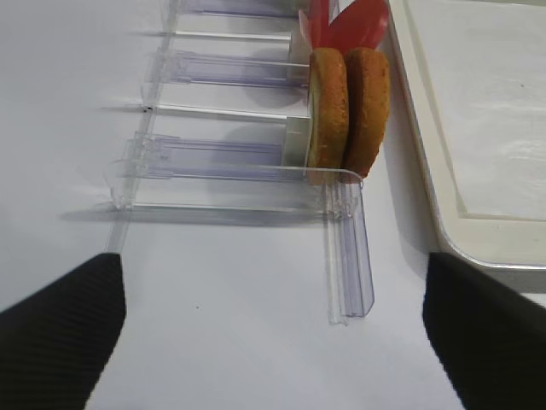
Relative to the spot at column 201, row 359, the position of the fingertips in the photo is higher.
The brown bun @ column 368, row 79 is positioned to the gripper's right.
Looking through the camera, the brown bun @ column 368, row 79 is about 26.3 cm away.
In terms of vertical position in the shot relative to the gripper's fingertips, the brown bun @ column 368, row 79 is further up.
